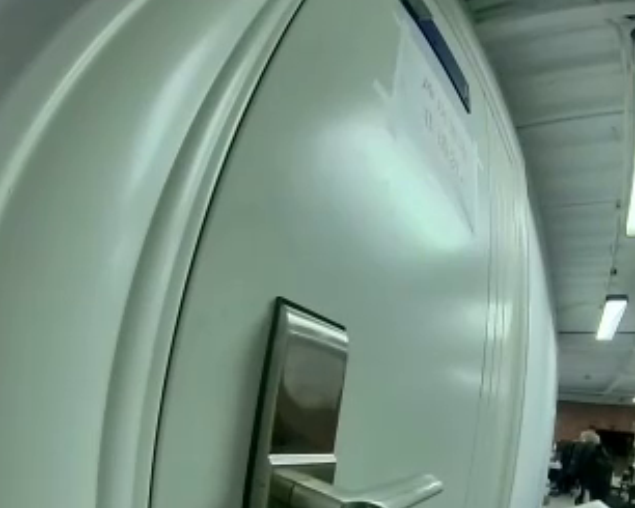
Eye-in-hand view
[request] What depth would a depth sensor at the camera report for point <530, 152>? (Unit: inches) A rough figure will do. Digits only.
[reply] 57
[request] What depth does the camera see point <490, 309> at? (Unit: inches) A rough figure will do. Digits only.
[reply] 23
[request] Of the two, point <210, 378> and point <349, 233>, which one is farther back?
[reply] point <349, 233>
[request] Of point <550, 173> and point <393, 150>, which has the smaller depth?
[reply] point <393, 150>
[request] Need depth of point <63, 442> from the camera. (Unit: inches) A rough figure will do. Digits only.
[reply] 3
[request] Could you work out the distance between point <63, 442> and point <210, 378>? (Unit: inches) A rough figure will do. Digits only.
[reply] 3
